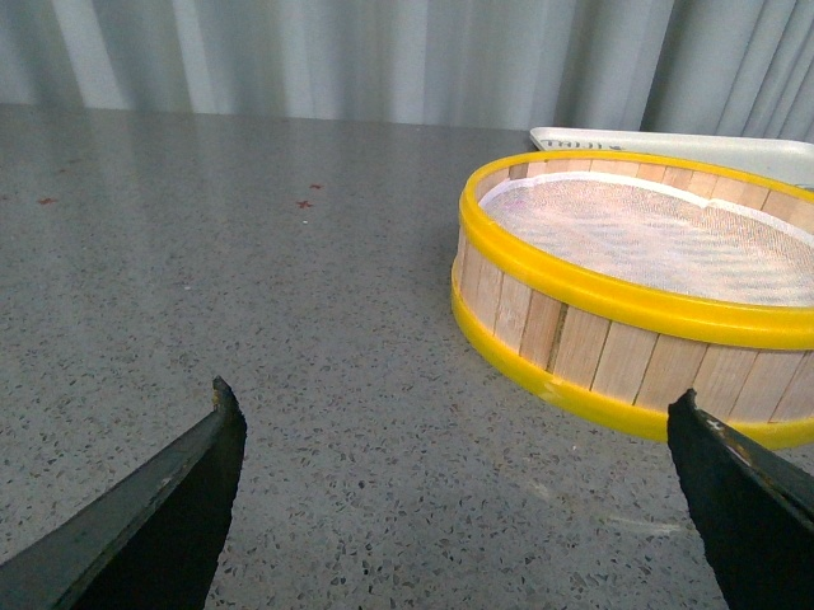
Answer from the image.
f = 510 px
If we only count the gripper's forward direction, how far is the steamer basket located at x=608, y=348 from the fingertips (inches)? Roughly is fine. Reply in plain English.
The steamer basket located at x=608, y=348 lies ahead of the gripper tips, along the gripper axis, by 4 in.
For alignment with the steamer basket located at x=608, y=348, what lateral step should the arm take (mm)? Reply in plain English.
Lining my fingers up with the steamer basket located at x=608, y=348 takes a sideways move of 73 mm to the right.
